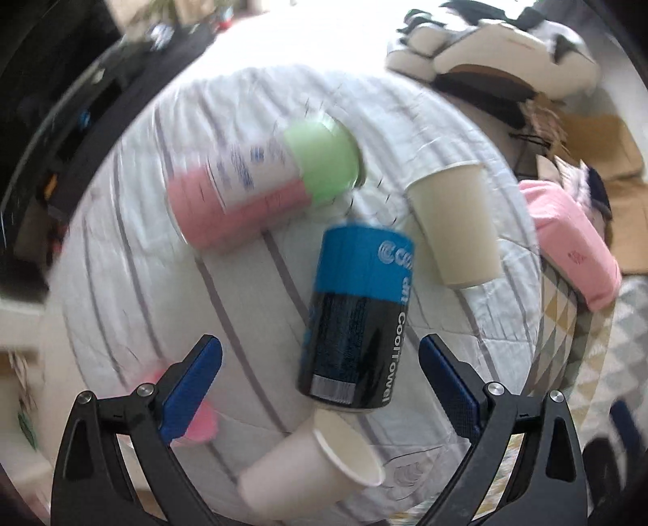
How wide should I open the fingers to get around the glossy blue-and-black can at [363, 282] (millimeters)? 57 mm.
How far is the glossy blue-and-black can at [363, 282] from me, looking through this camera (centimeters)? 13.3 cm.
